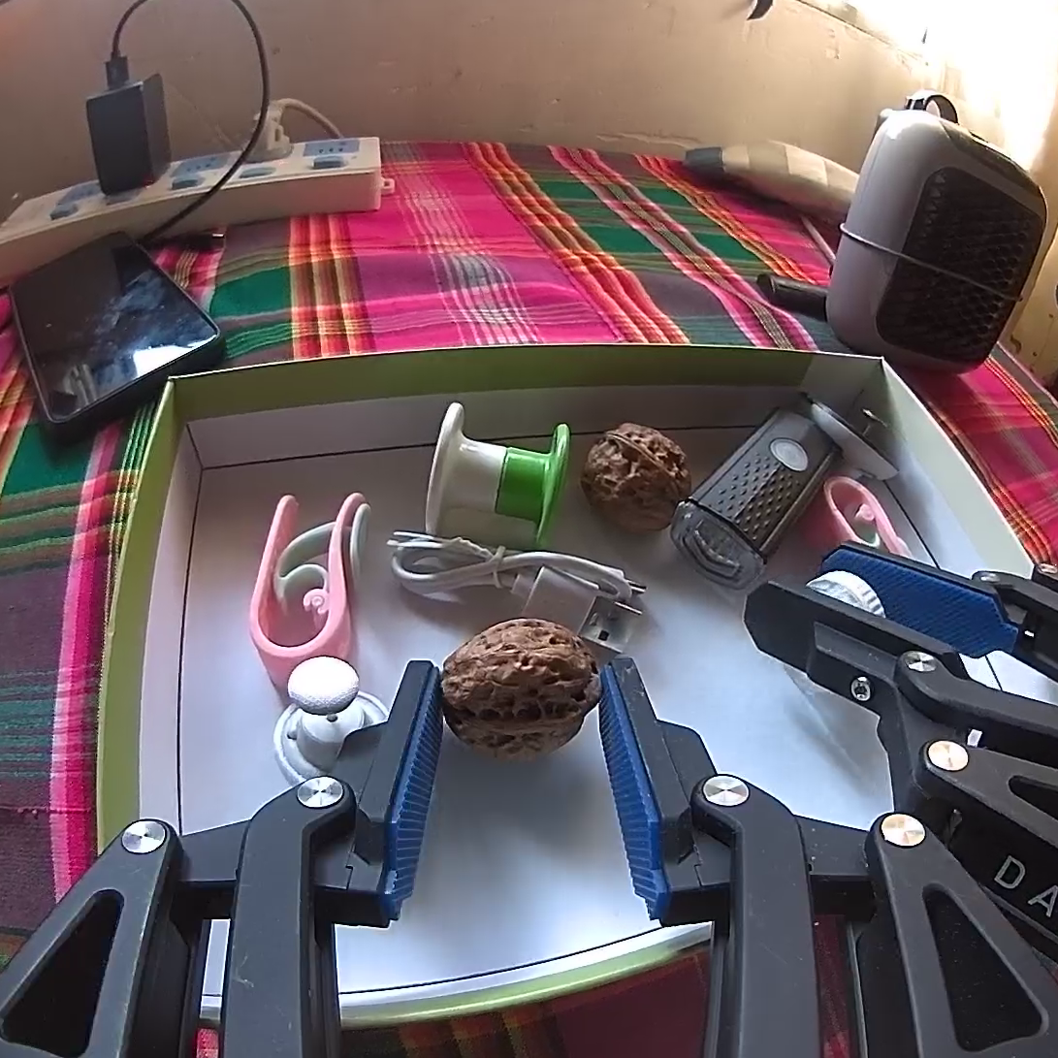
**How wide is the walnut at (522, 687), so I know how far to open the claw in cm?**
3.0 cm

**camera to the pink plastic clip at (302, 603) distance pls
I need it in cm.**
12.5 cm

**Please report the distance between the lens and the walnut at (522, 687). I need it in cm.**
10.7 cm

